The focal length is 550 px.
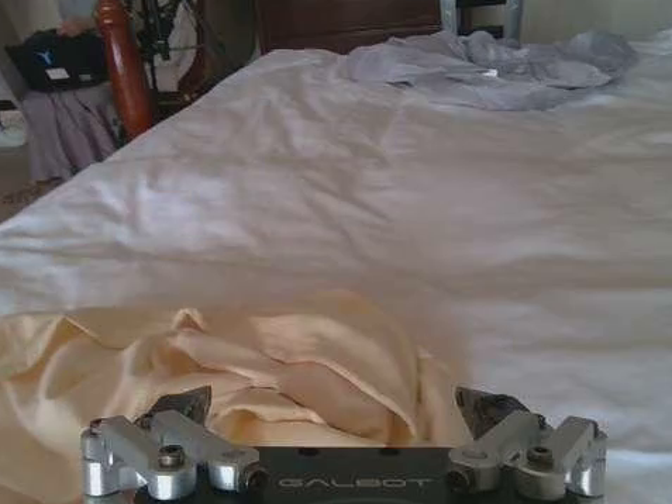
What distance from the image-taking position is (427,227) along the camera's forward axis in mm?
646

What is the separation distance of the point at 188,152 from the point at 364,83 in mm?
493

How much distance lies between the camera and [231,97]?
4.239 feet

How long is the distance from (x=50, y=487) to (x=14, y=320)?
0.171m

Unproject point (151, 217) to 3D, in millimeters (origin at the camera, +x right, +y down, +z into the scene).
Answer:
(-249, -47, 737)

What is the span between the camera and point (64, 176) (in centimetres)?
275.6

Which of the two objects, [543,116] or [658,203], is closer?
[658,203]

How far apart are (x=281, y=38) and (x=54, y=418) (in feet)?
10.080

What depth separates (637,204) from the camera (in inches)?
24.68

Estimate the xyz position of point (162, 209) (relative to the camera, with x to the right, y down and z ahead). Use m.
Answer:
(-0.237, -0.059, 0.747)

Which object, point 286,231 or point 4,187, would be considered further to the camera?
point 4,187

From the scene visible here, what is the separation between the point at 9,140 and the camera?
3.488 meters

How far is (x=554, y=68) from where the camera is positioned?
40.04 inches

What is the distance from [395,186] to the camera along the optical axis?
74.3 cm

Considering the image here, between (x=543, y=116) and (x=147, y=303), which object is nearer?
(x=147, y=303)

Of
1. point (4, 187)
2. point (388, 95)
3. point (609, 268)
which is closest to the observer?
point (609, 268)

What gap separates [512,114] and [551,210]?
1.366 ft

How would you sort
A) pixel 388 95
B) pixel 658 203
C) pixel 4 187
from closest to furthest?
pixel 658 203, pixel 388 95, pixel 4 187

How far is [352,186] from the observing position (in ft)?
2.469

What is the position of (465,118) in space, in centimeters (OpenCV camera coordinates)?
(22.5, -23.2, 98.2)

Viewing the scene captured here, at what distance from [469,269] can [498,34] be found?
6.058ft

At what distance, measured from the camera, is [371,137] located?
36.27 inches

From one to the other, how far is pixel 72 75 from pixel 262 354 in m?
2.752
